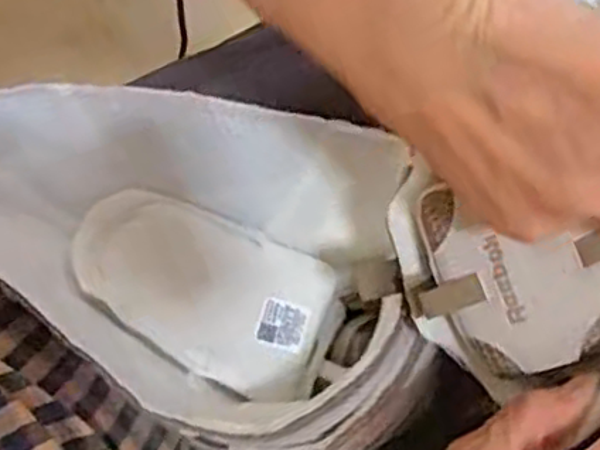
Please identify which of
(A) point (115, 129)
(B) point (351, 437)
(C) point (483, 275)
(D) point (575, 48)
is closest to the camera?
(D) point (575, 48)

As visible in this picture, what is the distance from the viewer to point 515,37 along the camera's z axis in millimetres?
219

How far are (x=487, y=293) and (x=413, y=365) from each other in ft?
0.240

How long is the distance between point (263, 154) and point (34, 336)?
5.50 inches

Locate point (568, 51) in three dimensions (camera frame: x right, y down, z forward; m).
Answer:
(0.070, -0.045, 0.215)

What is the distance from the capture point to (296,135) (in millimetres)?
418

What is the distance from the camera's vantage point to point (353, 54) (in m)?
0.227

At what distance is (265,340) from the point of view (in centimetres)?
42.7

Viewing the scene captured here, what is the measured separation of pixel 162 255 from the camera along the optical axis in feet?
1.363

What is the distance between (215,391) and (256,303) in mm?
49

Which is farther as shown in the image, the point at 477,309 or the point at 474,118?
the point at 477,309

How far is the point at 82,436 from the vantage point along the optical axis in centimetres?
33.3

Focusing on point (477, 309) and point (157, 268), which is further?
point (157, 268)

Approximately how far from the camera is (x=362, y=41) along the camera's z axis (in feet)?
0.737

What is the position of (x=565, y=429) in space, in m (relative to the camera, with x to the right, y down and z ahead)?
(0.090, 0.070, 0.282)

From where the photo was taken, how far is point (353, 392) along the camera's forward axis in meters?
0.349

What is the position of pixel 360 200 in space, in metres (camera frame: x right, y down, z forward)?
(0.032, -0.013, 0.441)

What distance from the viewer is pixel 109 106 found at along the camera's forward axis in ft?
1.295

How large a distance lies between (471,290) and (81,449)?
0.165m

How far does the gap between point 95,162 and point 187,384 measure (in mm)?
116

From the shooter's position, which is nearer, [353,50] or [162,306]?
[353,50]

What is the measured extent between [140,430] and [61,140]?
5.52 inches

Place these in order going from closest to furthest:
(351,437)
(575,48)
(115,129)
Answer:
(575,48), (351,437), (115,129)
